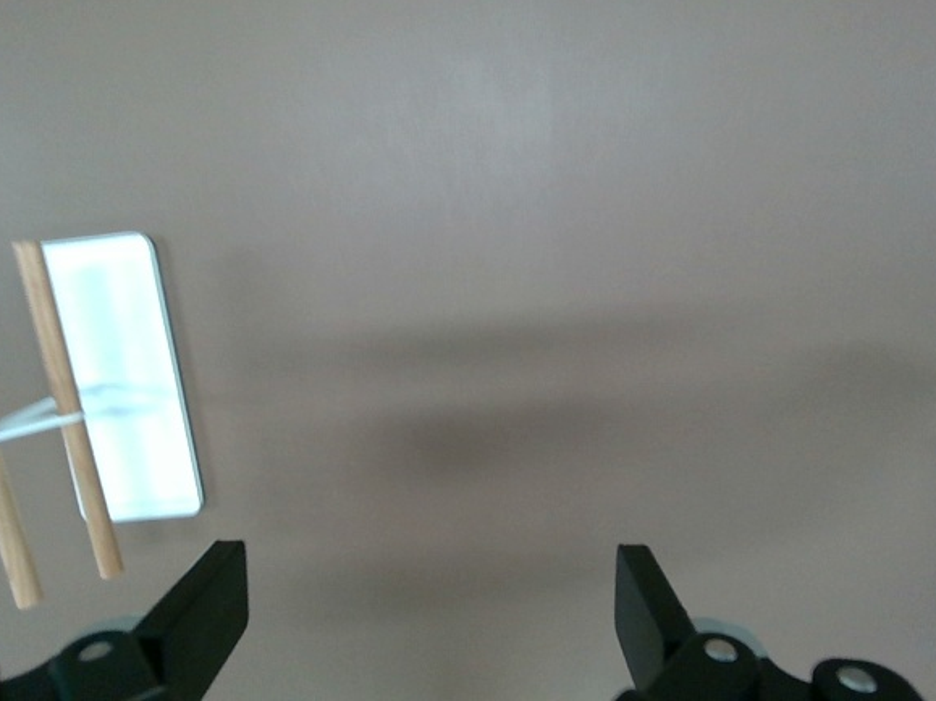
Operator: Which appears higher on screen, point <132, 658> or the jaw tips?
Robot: The jaw tips.
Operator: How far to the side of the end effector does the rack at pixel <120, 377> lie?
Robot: 28.2 cm left.
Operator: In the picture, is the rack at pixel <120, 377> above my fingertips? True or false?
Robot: True.
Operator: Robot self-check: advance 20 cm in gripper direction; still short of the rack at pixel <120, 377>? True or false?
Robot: True.
